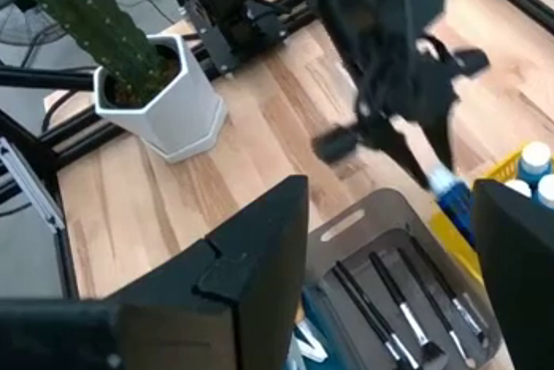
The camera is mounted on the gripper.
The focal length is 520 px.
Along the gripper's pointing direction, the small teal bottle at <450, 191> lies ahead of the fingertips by 356 mm.
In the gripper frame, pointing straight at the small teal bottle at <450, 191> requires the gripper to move down.
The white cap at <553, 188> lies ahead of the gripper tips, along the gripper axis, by 335 mm.
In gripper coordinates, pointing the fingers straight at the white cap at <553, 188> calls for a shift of 188 mm right and 185 mm down.
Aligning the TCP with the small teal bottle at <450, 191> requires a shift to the right.
